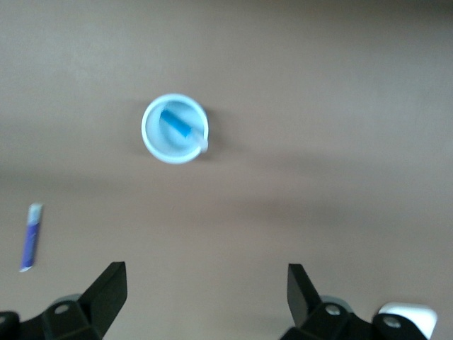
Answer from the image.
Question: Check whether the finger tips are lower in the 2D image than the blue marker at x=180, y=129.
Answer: yes

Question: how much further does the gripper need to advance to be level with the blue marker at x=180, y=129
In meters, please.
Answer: 0.275 meters

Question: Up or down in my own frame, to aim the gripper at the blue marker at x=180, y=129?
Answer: up

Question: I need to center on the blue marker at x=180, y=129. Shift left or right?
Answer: left

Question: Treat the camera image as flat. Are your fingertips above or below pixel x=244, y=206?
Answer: below

